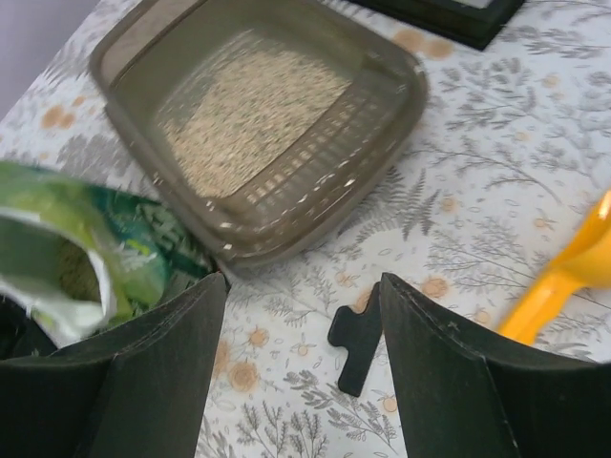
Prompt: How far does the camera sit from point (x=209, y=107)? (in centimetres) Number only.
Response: 49.1

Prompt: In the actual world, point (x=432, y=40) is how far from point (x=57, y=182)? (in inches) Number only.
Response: 16.3

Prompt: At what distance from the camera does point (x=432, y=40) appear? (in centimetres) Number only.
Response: 42.4

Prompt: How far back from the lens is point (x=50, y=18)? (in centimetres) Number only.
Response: 70.5

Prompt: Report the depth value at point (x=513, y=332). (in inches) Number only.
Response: 10.8

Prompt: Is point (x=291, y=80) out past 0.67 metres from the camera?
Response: nope

